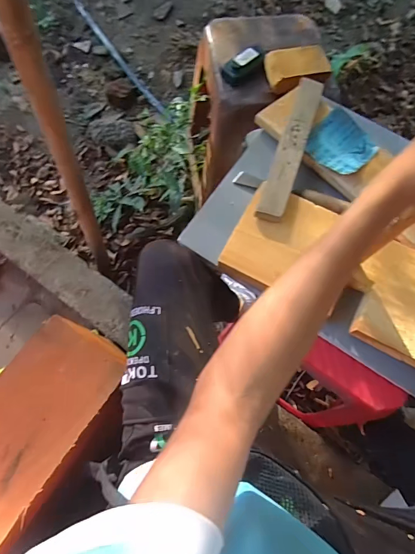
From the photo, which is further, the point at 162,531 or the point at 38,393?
the point at 38,393

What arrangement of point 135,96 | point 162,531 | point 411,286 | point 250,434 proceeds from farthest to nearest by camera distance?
1. point 135,96
2. point 411,286
3. point 250,434
4. point 162,531

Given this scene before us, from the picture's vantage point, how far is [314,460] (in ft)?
2.490

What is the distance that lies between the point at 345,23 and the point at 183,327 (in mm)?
1535

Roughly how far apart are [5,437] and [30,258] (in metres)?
0.507

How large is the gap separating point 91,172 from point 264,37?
2.205ft

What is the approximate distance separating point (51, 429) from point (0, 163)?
3.295ft

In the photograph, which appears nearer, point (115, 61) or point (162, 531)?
point (162, 531)

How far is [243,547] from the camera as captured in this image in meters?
0.219

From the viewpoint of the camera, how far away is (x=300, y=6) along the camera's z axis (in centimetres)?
144.7

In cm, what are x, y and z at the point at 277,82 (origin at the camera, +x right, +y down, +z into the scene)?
(13.6, -37.8, 68.5)

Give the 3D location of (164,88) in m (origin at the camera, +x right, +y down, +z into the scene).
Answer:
(-0.159, -0.694, 1.294)

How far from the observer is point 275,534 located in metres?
0.275

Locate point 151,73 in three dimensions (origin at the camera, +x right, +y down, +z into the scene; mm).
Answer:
(-208, -758, 1310)

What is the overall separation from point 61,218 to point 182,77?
2.277 feet

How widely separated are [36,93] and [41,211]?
638 mm

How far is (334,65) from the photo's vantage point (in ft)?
3.975

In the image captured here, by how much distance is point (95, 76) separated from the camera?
4.292 feet

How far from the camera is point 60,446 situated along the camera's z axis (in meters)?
0.460

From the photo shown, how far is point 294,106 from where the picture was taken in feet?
2.038

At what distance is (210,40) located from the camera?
2.490 ft

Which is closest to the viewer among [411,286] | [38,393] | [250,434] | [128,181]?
[250,434]
